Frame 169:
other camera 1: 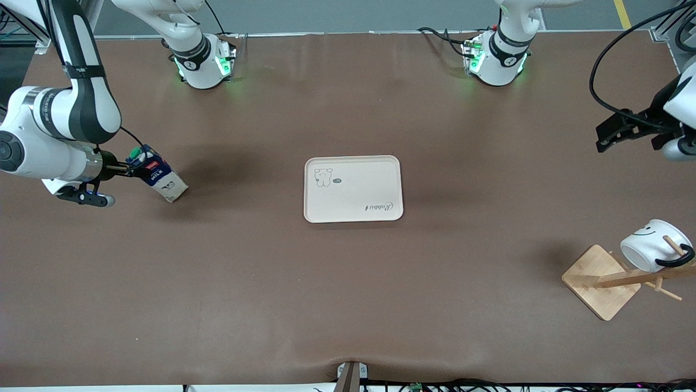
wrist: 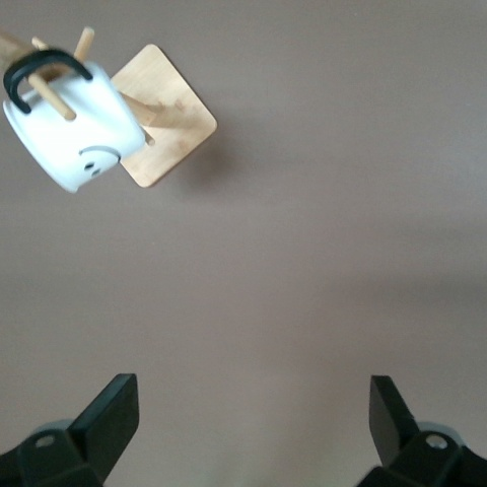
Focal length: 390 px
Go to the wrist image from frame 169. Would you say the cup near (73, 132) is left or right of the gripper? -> left
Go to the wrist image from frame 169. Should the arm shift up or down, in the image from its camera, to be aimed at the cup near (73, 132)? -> up
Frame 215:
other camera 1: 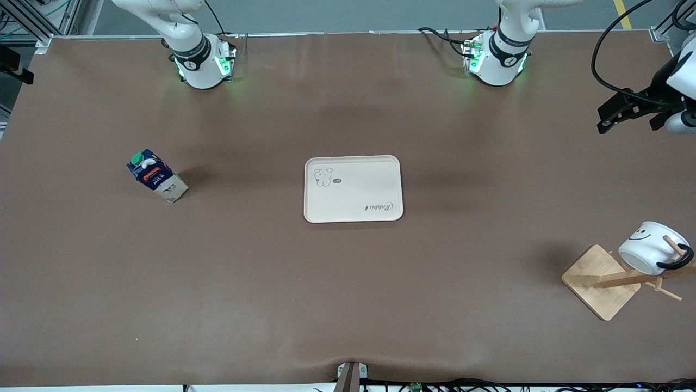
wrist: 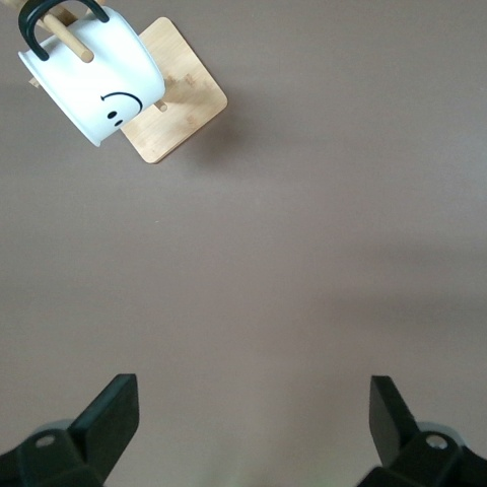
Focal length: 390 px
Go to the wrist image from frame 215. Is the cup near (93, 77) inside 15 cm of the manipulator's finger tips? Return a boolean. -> false
